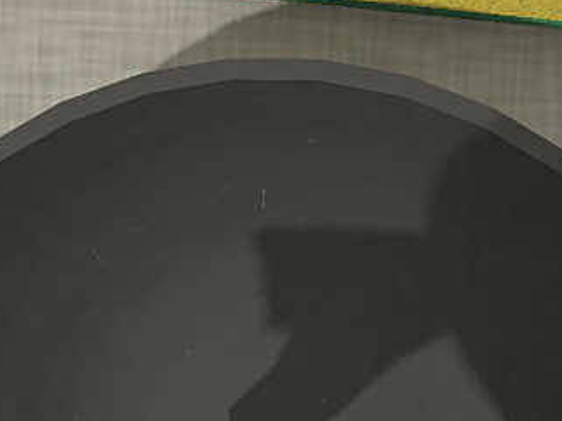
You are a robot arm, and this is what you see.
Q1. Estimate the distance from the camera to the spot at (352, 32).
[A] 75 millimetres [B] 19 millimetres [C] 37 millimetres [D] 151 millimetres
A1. [D] 151 millimetres

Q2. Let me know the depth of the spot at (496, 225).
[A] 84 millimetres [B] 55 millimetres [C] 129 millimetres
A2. [C] 129 millimetres

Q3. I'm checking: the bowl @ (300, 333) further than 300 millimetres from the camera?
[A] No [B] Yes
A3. [A] No

